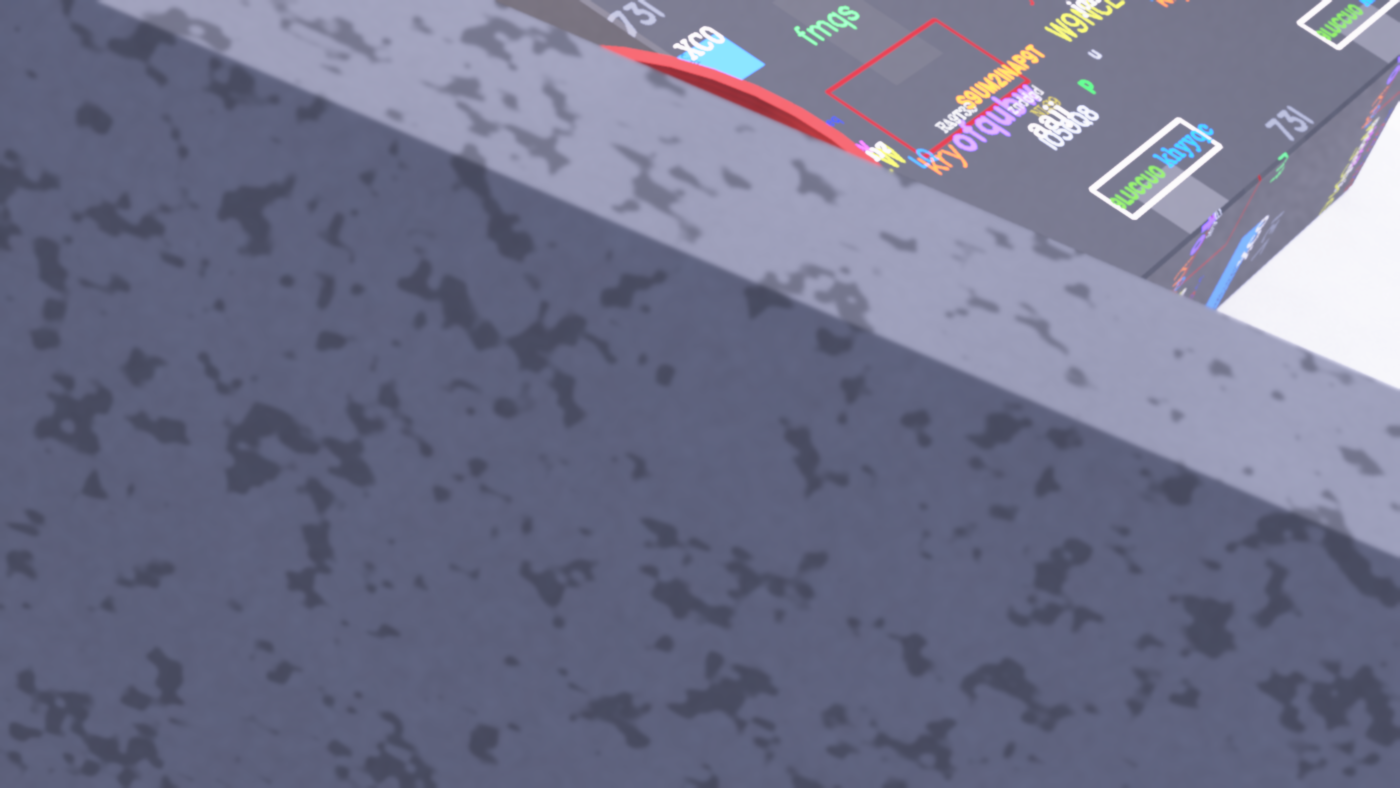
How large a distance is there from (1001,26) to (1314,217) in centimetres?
11.0

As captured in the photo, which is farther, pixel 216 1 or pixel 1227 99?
pixel 1227 99

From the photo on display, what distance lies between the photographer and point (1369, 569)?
26.7cm

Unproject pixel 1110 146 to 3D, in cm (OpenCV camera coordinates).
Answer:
(7.9, -4.8, 74.4)

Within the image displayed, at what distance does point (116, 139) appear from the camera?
270mm

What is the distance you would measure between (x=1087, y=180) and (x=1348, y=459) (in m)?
0.463

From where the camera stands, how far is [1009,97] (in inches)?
29.34

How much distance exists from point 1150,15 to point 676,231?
53.4 cm

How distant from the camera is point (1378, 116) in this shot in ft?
2.725

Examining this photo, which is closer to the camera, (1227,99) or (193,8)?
(193,8)

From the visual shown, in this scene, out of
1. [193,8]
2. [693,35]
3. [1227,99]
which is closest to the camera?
[193,8]

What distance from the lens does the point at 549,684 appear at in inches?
11.37

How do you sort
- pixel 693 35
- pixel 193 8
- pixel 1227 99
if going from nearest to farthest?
1. pixel 193 8
2. pixel 693 35
3. pixel 1227 99

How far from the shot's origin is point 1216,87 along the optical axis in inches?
30.50

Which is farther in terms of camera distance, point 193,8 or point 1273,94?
point 1273,94

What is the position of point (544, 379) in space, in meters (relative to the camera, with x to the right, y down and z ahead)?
(-0.011, -0.001, 0.273)

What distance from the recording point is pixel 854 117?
28.40 inches

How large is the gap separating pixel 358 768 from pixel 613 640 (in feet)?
0.086

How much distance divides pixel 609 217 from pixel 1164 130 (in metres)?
0.502

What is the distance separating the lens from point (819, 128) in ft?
1.956

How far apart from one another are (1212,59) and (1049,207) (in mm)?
81

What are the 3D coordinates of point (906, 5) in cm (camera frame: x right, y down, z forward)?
(4.1, -7.7, 75.8)

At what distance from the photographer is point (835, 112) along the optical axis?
2.363 feet
